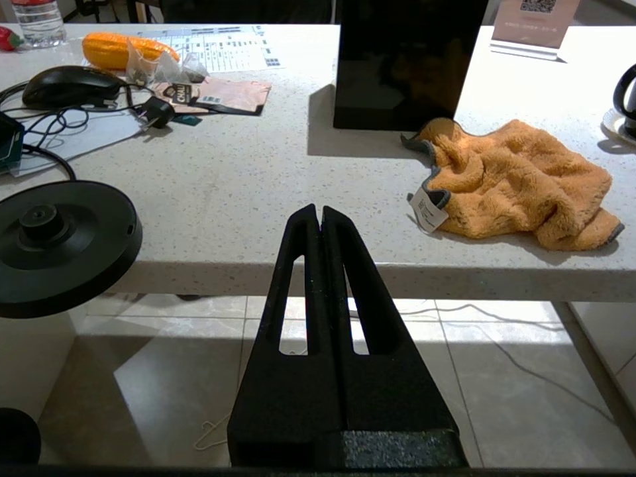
- lens-to-spot at (108, 328) distance (inches): 50.9
- depth of the spot at (293, 168) (inches): 17.3
- camera depth of the spot at (216, 30) (inches): 29.3
